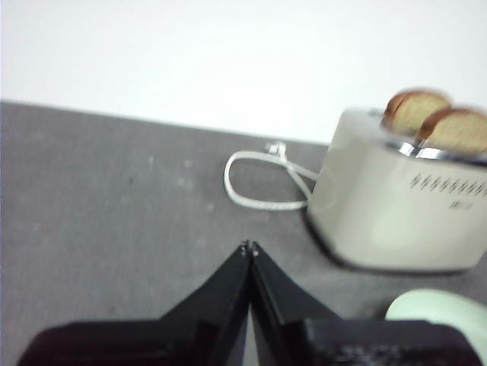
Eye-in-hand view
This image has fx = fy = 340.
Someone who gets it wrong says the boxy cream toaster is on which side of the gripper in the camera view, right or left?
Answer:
Left
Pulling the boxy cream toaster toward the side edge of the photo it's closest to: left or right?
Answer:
Right
